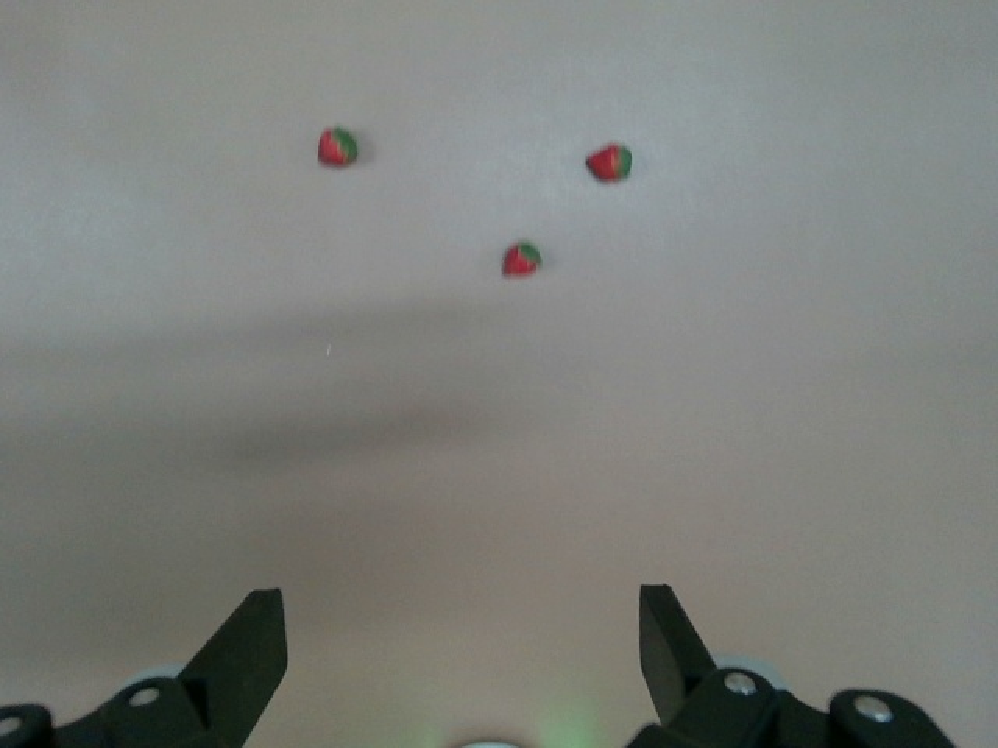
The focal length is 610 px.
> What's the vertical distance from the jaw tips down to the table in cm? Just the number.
43
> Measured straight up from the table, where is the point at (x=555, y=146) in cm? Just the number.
0
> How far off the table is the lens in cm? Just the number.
58
